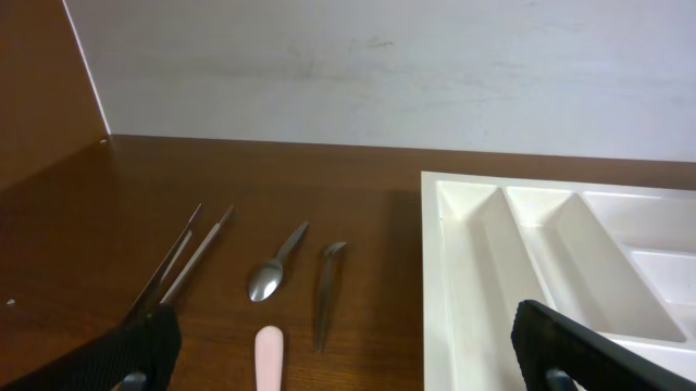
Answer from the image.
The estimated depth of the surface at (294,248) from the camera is 15 inches.
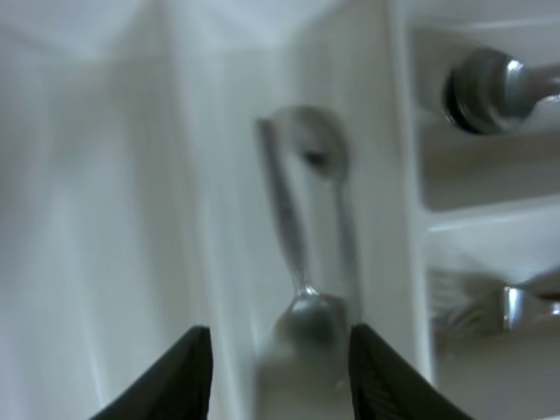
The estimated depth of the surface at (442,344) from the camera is 8 inches.
